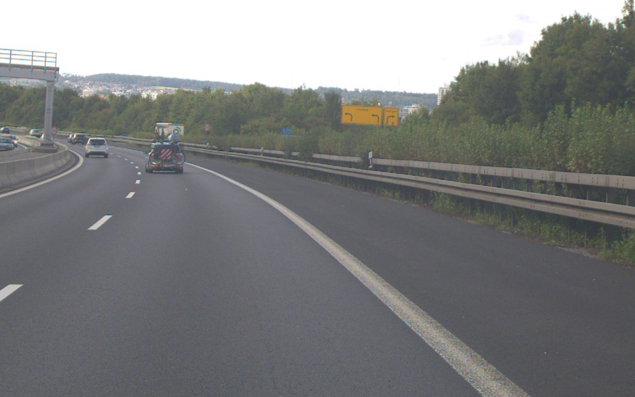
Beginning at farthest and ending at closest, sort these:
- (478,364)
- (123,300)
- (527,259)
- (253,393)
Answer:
(527,259)
(123,300)
(478,364)
(253,393)

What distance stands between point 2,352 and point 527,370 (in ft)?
12.2

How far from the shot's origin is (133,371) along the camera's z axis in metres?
11.3

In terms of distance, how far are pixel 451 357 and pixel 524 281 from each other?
23.2 feet

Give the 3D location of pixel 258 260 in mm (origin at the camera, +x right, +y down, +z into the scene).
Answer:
(-782, 806, 22393)

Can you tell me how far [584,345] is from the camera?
13.3 meters

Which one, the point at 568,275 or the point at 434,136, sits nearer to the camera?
the point at 568,275

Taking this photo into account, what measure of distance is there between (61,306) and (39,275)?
3.60 metres

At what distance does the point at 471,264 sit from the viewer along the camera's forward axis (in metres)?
22.0

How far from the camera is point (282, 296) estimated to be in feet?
55.7

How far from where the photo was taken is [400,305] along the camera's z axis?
639 inches

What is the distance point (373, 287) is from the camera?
18309mm

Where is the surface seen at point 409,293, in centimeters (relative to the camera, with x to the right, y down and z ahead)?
(95, 97, 1764)

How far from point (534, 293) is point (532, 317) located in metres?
2.87

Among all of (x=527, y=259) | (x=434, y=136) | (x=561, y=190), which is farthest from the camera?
(x=434, y=136)

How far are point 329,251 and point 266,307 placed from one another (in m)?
8.05

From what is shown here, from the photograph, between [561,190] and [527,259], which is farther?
[561,190]

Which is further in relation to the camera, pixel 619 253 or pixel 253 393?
pixel 619 253

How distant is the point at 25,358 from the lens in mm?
12154

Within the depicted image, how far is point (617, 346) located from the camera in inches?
519

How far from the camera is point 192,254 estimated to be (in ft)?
76.7

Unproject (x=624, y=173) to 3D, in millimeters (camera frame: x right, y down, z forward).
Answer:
(5049, -408, 28162)

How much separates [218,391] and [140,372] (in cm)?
102
